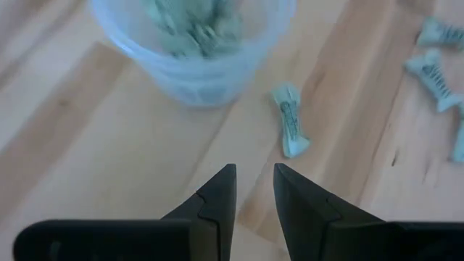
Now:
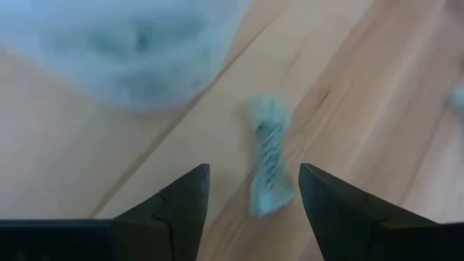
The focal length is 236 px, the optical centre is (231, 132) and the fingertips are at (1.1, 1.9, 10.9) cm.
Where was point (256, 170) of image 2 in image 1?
[283, 131]
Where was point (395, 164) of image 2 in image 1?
[373, 115]
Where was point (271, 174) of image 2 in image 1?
[294, 131]
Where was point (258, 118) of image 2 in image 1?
[279, 100]
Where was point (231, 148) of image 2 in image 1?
[264, 124]
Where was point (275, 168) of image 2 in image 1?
[296, 127]
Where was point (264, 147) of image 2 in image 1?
[287, 116]
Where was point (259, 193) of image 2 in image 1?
[288, 143]
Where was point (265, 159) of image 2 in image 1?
[289, 123]
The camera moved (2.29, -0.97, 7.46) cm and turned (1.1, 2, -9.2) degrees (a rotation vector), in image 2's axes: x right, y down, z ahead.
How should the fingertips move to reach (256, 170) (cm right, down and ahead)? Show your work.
Same point in image 1: (283, 131)
Lens distortion: small
With the camera's turn undone = (283, 131) rotated by (-1.1, -2, 9.2) degrees = (274, 143)
Parallax in y = 143 − 170 = -27 px
Pixels from centre = 143 − 132 = 11 px
Depth = (focal length × move down − pixels from centre × move ahead) ÷ parallax = (236 × (-0.97) − 11 × 7.46) ÷ (-27) = (-228.92 − 82.06) ÷ (-27) = -310.98 ÷ (-27) = 11.5 cm
Right of the camera = (x − centre x) × depth ÷ focal length = (256 − 231) × 11.5 ÷ 236 = 1.2 cm
Down from the camera = (y − centre y) × depth ÷ focal length = (170 − 132) × 11.5 ÷ 236 = 1.9 cm
Offset = (right, down, depth) − fingertips = (1.2, 1.9, 11.5) − (1.1, 1.9, 10.9) = (0.1, 0.0, 0.6) cm
Is that point where the fingertips would close? maybe
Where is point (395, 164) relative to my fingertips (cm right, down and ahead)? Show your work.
Same point in image 1: (373, 115)
Lens distortion: small
With the camera's turn undone = (373, 115) rotated by (-1.1, -2, 9.2) degrees = (363, 142)
Parallax in x = 363 − 395 = -32 px
Pixels from centre = 363 − 231 = 132 px
Depth = (focal length × move right − pixels from centre × move ahead) ÷ parallax = (236 × 2.29 − 132 × 7.46) ÷ (-32) = (540.44 − 984.72) ÷ (-32) = -444.28 ÷ (-32) = 13.9 cm
Right of the camera = (x − centre x) × depth ÷ focal length = (395 − 231) × 13.9 ÷ 236 = 9.7 cm
Down from the camera = (y − centre y) × depth ÷ focal length = (164 − 132) × 13.9 ÷ 236 = 1.9 cm
Offset = (right, down, depth) − fingertips = (9.7, 1.9, 13.9) − (1.1, 1.9, 10.9) = (8.6, 0.0, 3.0) cm
Is that point where the fingertips would close? no
